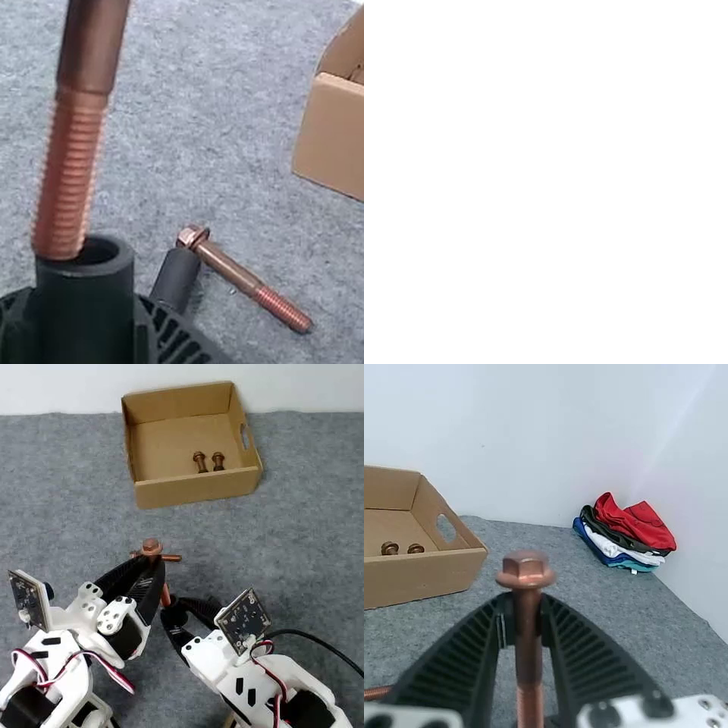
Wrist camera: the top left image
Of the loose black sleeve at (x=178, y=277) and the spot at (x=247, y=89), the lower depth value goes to the loose black sleeve at (x=178, y=277).
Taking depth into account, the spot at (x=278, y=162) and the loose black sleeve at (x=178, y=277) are 120 millimeters apart.
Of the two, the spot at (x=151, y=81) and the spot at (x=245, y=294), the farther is the spot at (x=151, y=81).
